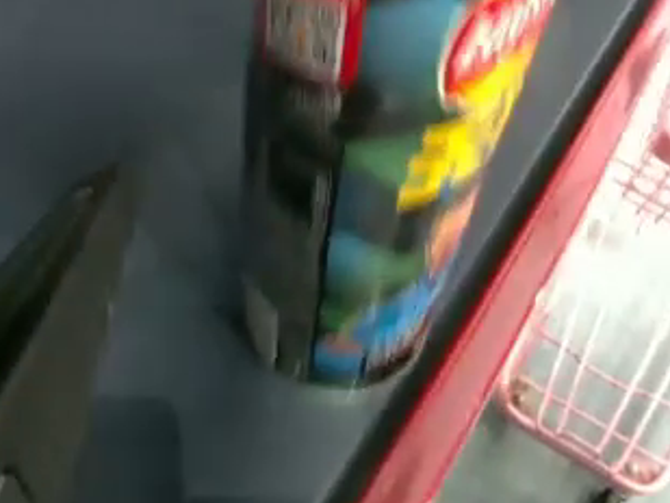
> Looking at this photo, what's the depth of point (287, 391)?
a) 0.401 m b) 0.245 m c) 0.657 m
b) 0.245 m
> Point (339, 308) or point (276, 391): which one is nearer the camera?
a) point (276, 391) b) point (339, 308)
b) point (339, 308)
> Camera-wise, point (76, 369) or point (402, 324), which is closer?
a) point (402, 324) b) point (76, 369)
b) point (76, 369)
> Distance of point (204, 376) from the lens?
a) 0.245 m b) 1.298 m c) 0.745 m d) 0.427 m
a) 0.245 m
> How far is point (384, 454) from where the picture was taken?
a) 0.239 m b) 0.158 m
a) 0.239 m
